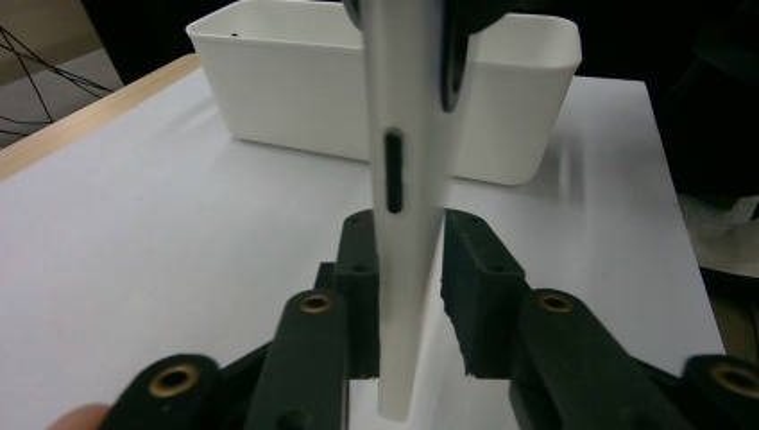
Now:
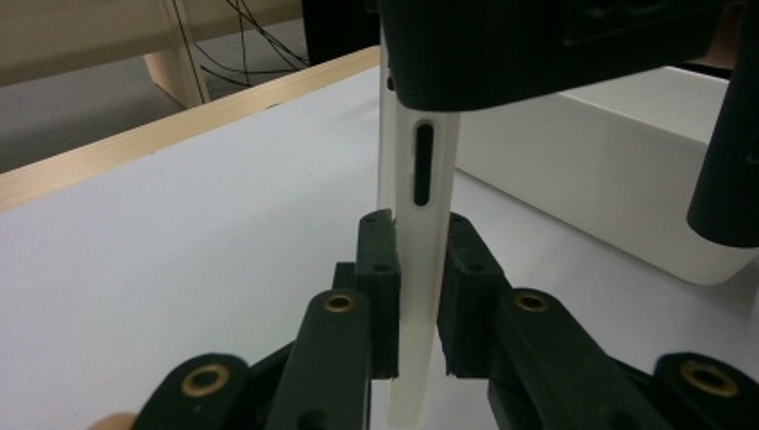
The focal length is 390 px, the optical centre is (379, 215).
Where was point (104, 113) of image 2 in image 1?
out of view
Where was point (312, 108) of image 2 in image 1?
[128, 130]
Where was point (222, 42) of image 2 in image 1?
[7, 93]
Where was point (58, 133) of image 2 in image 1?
out of view
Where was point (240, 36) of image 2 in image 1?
[29, 82]
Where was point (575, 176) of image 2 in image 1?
hidden
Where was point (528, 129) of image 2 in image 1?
[346, 90]
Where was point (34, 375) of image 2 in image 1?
out of view
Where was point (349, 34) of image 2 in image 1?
[165, 54]
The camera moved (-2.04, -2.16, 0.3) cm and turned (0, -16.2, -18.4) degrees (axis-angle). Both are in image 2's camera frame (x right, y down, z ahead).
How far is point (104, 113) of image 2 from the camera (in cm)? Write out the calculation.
In image 1: out of view, so can't triangulate
Depth ~ 178.5 cm
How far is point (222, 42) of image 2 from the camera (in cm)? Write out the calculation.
In image 1: (7, 93)
Lens distortion: small
Corrected for the turn = (7, 93) rotated by (0, 16.2, 18.4) degrees = (219, 38)
Disparity in y = 38 - 42 = -4 px, too small to triangulate
Depth ~ 219.7 cm
